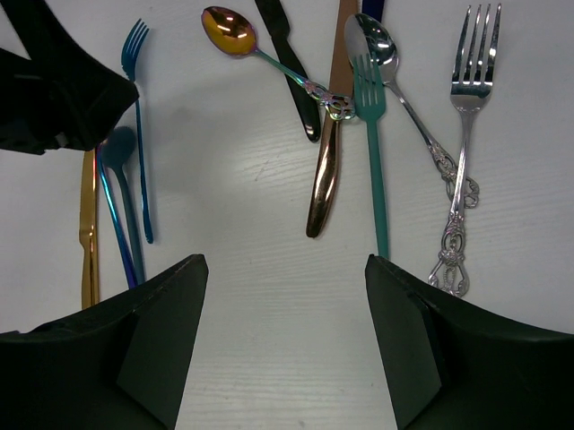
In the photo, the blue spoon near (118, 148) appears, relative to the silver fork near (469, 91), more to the left.
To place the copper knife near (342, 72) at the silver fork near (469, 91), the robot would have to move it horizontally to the right in the image.
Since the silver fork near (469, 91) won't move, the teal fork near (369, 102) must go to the right in the image to meet it.
